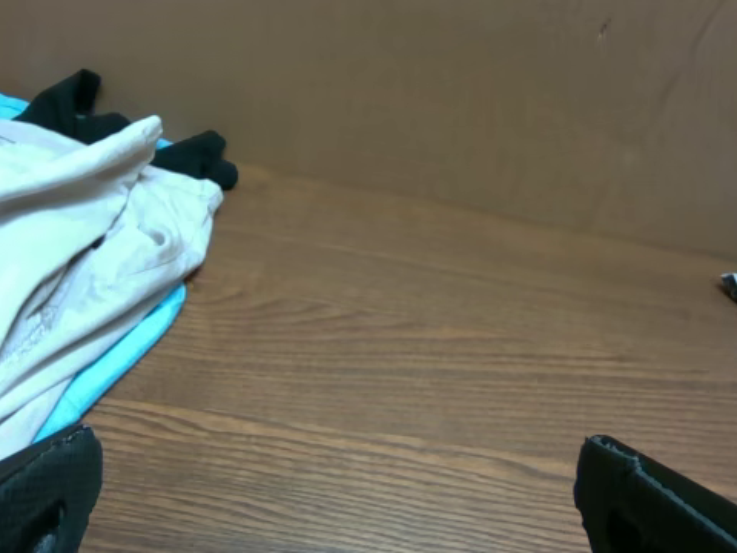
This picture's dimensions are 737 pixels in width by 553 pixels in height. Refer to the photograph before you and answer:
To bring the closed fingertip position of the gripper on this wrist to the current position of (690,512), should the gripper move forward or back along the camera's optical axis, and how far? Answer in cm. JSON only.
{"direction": "back", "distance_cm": 2.7}

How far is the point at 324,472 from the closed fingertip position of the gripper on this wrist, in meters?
0.189

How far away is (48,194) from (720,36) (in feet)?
2.077

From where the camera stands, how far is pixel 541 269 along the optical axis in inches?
20.90

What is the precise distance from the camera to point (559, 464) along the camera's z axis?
314 millimetres

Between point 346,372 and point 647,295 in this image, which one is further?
point 647,295

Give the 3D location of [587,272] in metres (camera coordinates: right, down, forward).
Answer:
(0.236, -0.004, 0.550)

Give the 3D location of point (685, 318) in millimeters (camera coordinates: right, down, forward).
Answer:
(319, 43, 514)

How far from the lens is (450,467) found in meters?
0.292

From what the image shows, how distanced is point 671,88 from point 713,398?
13.16 inches

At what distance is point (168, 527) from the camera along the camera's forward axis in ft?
0.734

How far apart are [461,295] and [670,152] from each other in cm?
34.3

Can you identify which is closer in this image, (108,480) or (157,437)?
(108,480)

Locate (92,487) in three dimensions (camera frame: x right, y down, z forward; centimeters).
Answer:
(-5.2, 4.0, 9.1)

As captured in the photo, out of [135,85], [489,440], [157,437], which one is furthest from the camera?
[135,85]

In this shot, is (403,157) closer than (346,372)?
No

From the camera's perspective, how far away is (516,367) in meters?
0.385

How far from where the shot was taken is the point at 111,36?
493 millimetres

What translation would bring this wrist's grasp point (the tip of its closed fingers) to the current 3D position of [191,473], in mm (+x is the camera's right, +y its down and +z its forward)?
(-85, 66, 153)

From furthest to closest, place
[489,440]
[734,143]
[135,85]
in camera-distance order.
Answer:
1. [734,143]
2. [135,85]
3. [489,440]

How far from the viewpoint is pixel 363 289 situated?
1.389ft

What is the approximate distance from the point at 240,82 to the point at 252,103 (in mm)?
25

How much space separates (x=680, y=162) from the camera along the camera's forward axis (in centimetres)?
60.2

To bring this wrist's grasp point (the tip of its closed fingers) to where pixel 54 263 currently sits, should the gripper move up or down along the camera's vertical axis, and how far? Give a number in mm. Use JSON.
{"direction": "up", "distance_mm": 42}

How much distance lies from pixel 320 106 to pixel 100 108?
0.244 meters

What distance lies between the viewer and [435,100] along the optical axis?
0.545m

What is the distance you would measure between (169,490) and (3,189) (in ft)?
0.678
